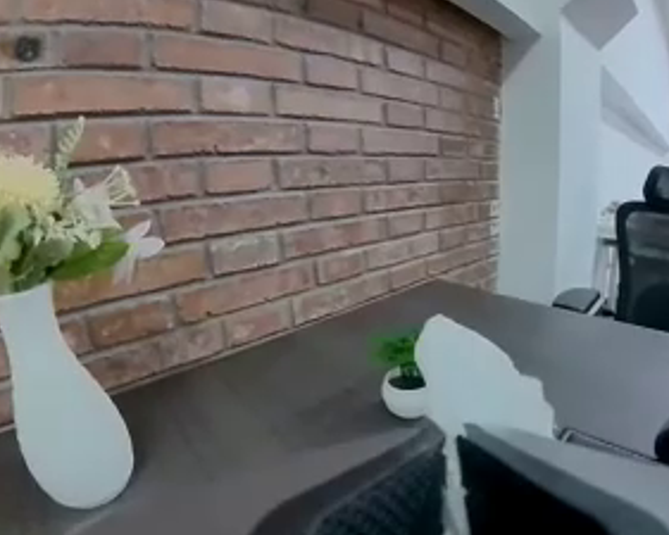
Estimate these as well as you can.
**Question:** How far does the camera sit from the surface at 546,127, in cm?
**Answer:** About 83 centimetres.

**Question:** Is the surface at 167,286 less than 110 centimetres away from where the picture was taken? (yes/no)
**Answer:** Yes.

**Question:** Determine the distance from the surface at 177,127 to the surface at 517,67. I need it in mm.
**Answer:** About 905 millimetres.

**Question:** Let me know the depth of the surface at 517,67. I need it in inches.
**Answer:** About 34 inches.

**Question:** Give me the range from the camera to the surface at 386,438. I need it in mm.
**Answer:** About 354 millimetres.

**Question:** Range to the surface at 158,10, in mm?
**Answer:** About 423 millimetres.

